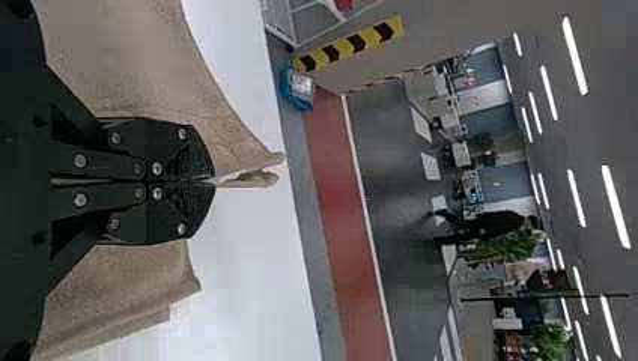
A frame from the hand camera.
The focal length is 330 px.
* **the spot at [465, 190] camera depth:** 1133.4 cm
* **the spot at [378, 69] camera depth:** 257.8 cm
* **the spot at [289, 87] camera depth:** 213.7 cm
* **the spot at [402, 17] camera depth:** 201.1 cm
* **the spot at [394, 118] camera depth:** 521.4 cm
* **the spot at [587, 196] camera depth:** 602.3 cm
